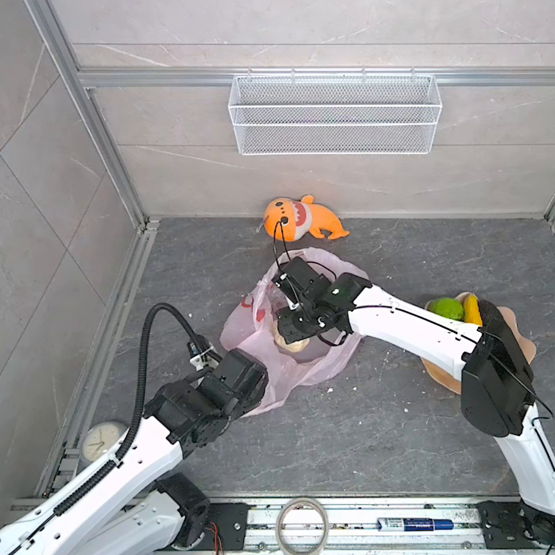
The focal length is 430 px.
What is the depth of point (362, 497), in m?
0.800
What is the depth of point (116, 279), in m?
1.164
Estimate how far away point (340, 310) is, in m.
0.625
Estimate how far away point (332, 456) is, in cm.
82.8
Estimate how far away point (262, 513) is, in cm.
77.1
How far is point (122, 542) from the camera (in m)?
0.547
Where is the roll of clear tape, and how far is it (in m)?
(301, 500), 0.761 m
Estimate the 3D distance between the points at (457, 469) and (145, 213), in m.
1.029
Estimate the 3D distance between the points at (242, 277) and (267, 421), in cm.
37.5
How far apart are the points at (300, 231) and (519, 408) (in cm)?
71.5
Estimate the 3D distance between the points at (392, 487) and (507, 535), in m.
0.203
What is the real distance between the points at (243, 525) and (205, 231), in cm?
73.2
